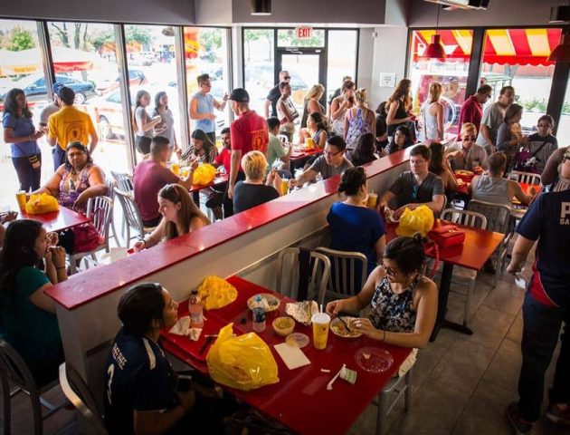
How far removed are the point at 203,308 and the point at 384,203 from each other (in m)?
2.28

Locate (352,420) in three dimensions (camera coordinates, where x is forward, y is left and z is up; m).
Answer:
(1.93, -0.28, -0.85)

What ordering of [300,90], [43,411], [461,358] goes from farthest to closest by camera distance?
[300,90], [461,358], [43,411]

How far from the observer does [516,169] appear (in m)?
6.57

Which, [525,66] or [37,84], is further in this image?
[525,66]

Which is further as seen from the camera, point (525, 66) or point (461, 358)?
point (525, 66)

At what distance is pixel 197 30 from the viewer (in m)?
8.58

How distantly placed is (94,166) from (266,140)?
6.17 feet

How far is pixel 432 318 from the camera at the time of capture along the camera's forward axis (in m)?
2.53

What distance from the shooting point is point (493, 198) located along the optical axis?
464 cm

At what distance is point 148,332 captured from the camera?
2031mm

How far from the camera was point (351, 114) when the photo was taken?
6875mm

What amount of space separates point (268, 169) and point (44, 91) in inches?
140

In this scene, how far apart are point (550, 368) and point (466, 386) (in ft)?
2.49

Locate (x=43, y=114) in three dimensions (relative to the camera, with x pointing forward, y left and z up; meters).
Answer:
(6.09, 3.18, 1.35)

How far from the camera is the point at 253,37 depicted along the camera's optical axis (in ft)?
30.2

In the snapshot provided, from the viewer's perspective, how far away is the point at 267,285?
3.59 metres

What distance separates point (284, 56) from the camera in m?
9.46

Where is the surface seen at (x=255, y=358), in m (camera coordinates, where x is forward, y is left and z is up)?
(2.13, 0.14, -0.65)

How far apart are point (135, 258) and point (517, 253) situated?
2374mm

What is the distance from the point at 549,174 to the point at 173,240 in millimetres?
4366

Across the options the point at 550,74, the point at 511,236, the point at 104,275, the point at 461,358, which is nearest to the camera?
the point at 104,275

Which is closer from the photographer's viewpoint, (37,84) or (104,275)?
(104,275)
